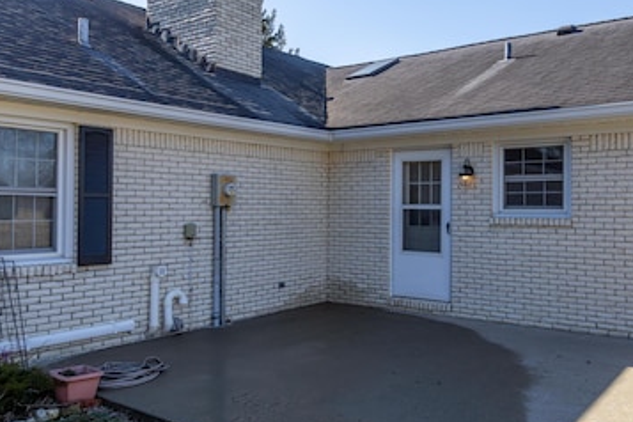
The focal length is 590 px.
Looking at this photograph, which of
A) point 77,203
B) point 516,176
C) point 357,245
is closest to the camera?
point 77,203

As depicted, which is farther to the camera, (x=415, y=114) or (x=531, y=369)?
(x=415, y=114)

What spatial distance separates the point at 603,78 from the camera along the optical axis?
727 centimetres

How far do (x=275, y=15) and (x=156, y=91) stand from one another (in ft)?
82.2

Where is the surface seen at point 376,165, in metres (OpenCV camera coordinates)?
(0.94, -0.69, 9.00)

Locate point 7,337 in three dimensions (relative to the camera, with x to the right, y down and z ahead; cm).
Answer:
(-285, 118, 586)

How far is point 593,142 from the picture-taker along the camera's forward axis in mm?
6912

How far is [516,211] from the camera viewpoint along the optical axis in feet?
25.0

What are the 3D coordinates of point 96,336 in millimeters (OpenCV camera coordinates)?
(-2313, 1325, 6605)

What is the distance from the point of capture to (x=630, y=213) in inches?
261

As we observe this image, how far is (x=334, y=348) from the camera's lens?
6502 millimetres

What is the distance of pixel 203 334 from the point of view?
7.37 metres

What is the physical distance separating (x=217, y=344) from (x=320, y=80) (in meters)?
7.08

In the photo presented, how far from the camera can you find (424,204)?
8.57 metres

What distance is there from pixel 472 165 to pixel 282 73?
480cm

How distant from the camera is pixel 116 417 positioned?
15.2 ft

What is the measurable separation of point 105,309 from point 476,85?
594 centimetres

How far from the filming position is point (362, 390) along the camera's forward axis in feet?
16.4

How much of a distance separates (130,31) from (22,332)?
510 centimetres

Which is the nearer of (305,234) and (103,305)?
(103,305)

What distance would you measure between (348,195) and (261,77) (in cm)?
268

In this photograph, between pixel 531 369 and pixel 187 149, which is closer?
pixel 531 369

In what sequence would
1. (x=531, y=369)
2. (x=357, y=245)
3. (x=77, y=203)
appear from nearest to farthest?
(x=531, y=369)
(x=77, y=203)
(x=357, y=245)
